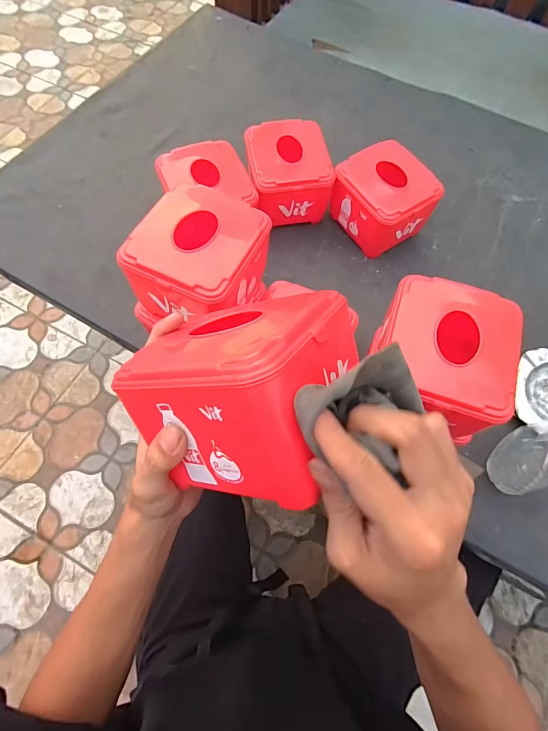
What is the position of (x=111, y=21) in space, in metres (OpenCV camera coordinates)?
(-0.686, -1.453, 1.556)

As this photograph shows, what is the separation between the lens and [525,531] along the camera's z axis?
0.443 metres

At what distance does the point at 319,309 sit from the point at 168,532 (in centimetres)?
21.6

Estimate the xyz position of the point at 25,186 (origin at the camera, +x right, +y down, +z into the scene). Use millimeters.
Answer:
(-398, -286, 591)

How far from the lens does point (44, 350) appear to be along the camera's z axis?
937 millimetres

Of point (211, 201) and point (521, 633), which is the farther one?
point (521, 633)

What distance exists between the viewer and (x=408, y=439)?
166 mm

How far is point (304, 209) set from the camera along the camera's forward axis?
0.567 m

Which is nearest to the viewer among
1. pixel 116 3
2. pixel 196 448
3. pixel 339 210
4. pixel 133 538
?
pixel 196 448

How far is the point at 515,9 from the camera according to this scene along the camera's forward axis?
118.1cm

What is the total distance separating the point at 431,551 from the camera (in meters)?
0.160

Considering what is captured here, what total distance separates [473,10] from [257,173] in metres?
1.152

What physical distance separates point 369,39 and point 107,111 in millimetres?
901

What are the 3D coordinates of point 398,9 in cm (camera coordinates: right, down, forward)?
(38.1, -108.6, 112.6)

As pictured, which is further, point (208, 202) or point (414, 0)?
point (414, 0)

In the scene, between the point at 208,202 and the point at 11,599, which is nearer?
the point at 208,202

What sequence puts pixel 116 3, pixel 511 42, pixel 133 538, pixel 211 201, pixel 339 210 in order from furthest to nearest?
1. pixel 116 3
2. pixel 511 42
3. pixel 339 210
4. pixel 211 201
5. pixel 133 538

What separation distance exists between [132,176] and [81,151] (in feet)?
0.311

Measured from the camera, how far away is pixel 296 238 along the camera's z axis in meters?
0.603

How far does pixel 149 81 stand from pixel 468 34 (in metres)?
0.980

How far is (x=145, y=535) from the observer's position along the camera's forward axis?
0.276 meters

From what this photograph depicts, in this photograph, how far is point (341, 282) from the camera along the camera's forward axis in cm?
56.7

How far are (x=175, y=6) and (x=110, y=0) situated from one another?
0.302 metres
